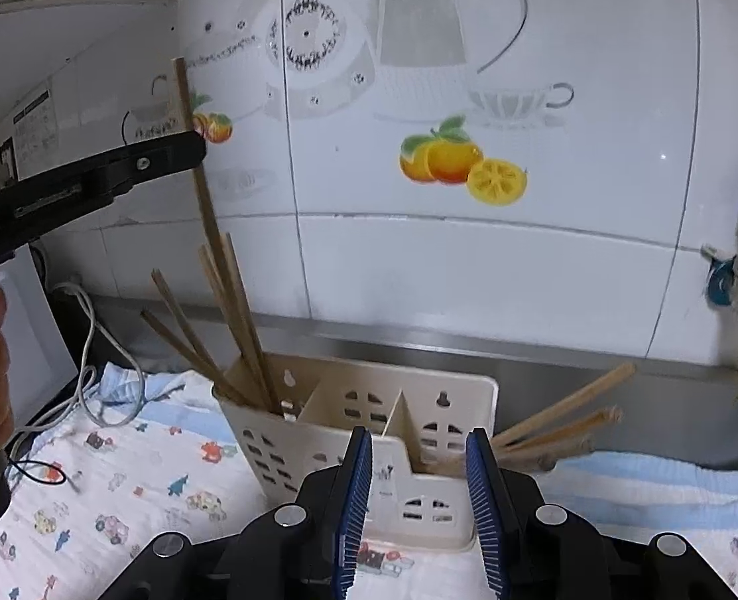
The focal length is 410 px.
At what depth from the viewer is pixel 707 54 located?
18.1 cm

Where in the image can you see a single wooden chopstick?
(197, 178)

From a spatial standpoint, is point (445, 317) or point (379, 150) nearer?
point (379, 150)

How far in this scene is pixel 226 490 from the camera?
1.160ft

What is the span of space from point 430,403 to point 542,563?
22.0 cm

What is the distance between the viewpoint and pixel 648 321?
0.293 m

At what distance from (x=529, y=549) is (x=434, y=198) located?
0.282 meters

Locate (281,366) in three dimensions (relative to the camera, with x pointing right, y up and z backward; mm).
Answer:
(-69, -51, -313)

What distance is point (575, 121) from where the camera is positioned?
0.250m

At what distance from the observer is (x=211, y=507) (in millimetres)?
336

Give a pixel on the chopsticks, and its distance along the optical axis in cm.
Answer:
(241, 318), 30.1 cm

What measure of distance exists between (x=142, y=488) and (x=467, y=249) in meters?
0.403

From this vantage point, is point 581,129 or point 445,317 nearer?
point 581,129

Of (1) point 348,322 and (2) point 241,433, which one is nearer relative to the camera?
(2) point 241,433

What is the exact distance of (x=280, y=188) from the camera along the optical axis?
35.8 centimetres

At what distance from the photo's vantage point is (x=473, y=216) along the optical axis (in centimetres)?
31.2

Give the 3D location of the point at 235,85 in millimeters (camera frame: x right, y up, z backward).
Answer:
(-126, 197, -324)

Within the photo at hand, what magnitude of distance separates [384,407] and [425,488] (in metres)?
0.074

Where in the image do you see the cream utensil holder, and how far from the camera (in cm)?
[309,448], 25.2 cm

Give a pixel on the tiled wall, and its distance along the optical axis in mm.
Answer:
[582,119], 247 mm

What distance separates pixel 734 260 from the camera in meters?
0.231
